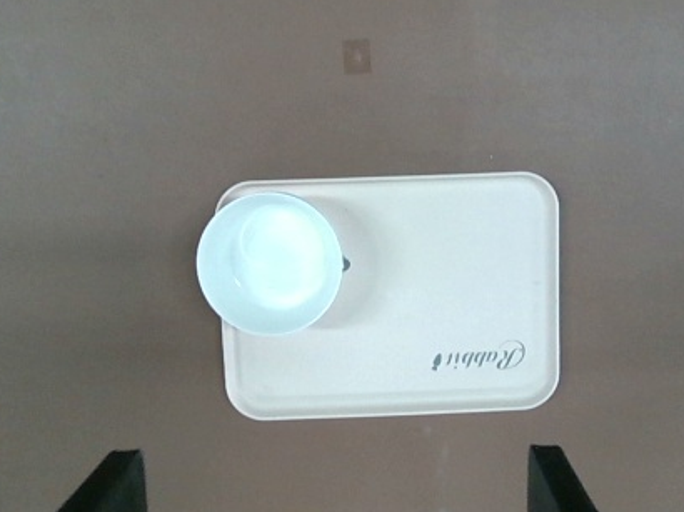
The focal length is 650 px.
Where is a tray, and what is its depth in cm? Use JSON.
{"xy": [477, 291], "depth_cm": 59.3}
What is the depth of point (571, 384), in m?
0.605
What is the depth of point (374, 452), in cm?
60.9
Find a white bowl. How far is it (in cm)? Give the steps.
Position in the image: (269, 264)
Edge pixels: (197, 264), (342, 264)
Apparent span = 342 - 197 = 145 px
Physical span ≈ 11.9 cm
Depth = focal length · physical span / apparent span = 650 · 11.9 / 145 = 53.3 cm
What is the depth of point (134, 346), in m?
0.593
